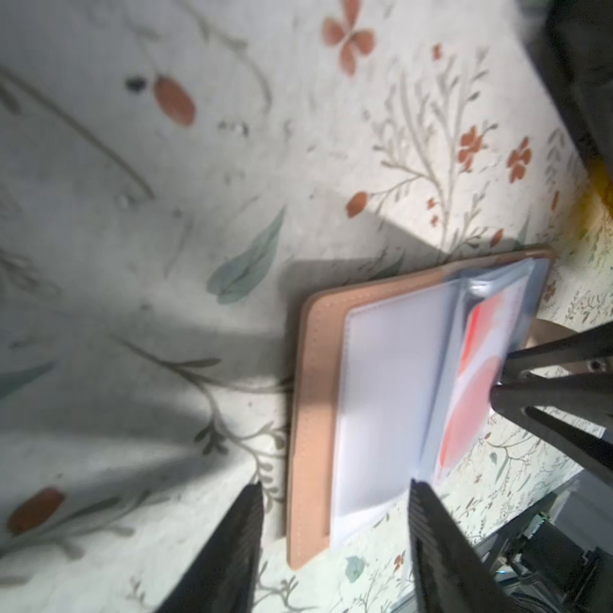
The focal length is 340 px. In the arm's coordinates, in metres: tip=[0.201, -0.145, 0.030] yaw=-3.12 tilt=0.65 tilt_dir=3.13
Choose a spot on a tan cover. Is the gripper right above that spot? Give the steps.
Tan cover: at (328, 305)
Going straight down, the gripper lands at: (289, 453)
Error right in the image ≈ 0.015 m
Error up in the image ≈ 0.044 m
Image right, in the arm's axes = (cos(yaw), sin(yaw)) = (cos(-3.12), sin(-3.12)) = (-1.000, -0.022)
Image up, in the arm's axes = (-sin(yaw), cos(yaw)) = (0.022, -1.000)
Move = error right × image right + error up × image up = 0.015 × (-1.000, -0.022) + 0.044 × (0.022, -1.000) = (-0.014, -0.044) m
Goal = tip + move = (0.201, -0.145) + (-0.014, -0.044) = (0.187, -0.189) m
Length of the move = √((-0.014)² + (-0.044)²) = 0.046 m
Lined up (within 0.02 m)? 0.046 ≥ 0.02, so no
